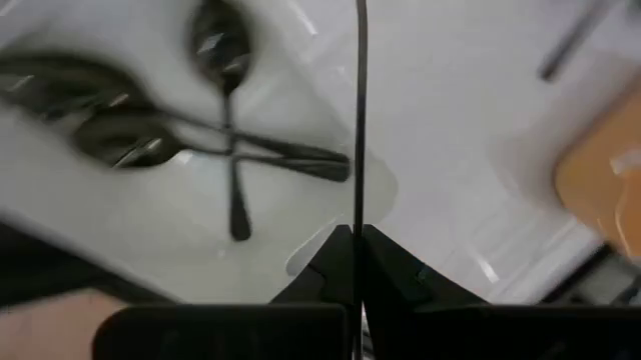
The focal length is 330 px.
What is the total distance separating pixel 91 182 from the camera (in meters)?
0.20

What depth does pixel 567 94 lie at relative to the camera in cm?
34.4

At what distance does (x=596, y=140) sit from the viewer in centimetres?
34.5

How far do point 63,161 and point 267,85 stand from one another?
133 mm

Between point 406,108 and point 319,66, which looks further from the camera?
point 406,108

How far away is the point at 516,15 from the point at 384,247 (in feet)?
0.96

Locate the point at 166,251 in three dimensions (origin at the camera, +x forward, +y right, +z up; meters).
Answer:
(0.240, -0.116, -0.052)

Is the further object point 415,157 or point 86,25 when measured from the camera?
point 415,157

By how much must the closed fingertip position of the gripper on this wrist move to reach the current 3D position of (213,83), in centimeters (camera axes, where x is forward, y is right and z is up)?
(9.4, -7.9, 8.0)

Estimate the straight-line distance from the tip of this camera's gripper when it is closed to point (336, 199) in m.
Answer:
0.18

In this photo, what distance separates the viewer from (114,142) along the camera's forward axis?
0.619 ft

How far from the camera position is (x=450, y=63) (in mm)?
274

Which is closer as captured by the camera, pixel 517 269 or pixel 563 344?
pixel 563 344

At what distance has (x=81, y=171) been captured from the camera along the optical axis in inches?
7.74

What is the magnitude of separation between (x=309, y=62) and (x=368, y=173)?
11.1cm

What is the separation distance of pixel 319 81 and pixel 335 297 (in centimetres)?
20.3

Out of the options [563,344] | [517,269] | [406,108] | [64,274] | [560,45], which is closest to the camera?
[563,344]

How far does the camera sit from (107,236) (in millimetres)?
220

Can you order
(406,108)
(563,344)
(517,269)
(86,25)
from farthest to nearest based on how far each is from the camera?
(517,269) → (406,108) → (86,25) → (563,344)

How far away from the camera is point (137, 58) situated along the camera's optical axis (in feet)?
0.61

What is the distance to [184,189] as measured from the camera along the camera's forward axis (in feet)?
0.73

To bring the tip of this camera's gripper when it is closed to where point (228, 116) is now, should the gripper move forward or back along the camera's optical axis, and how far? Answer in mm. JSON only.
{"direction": "forward", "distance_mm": 108}

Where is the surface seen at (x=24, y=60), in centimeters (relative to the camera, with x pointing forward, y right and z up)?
(15.6, -14.5, 5.9)

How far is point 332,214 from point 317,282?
227 millimetres

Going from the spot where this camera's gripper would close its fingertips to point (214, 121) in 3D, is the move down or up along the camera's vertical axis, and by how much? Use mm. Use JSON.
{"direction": "up", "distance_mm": 58}

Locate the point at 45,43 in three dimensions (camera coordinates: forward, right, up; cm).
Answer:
(17.1, -14.8, 7.4)

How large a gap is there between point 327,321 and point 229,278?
25.9cm
